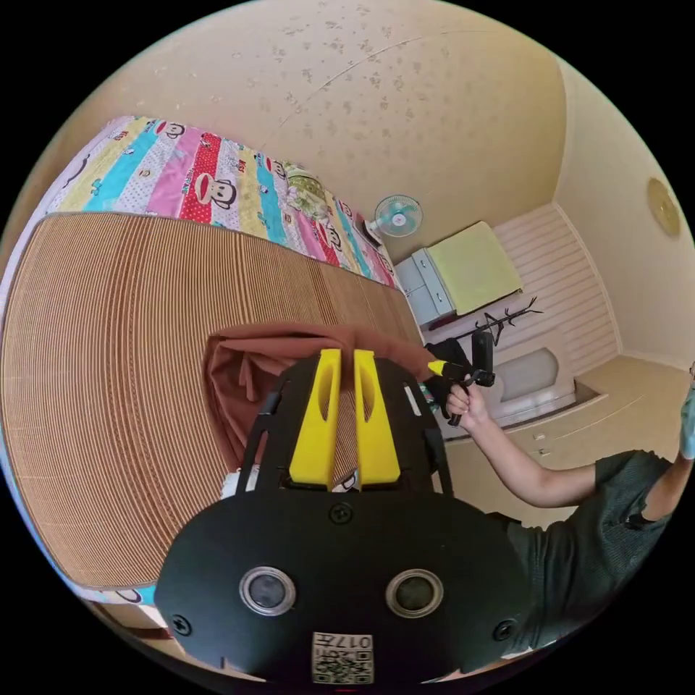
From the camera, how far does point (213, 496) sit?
277 mm

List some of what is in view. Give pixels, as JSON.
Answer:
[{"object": "yellow cloth", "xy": [472, 265]}, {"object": "bed", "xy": [108, 376]}, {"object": "small fan", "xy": [397, 216]}, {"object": "cabinet", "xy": [426, 285]}, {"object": "bright cartoon-print sheet", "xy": [210, 182]}]
